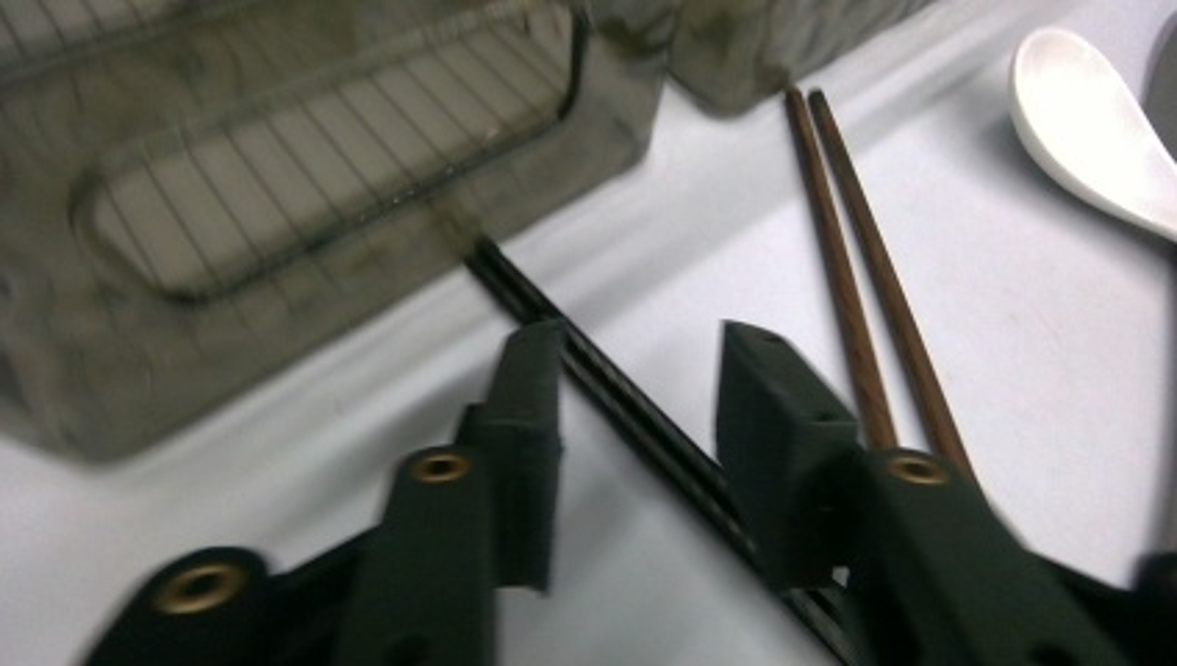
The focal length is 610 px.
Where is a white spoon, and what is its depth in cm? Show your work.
Pixel: (1081, 123)
Endpoints: (1022, 44), (1167, 238)
Span in the image = sqrt((1167 - 1022)^2 + (238 - 44)^2) = 242 px
Actual span ≈ 6.3 cm
Depth = focal length * actual span / span in the image = 610 * 6.3 / 242 = 15.9 cm
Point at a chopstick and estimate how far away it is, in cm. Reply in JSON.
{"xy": [936, 420], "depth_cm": 13.6}
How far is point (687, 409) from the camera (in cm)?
13.5
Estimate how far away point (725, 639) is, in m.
0.114
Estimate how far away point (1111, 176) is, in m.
0.160
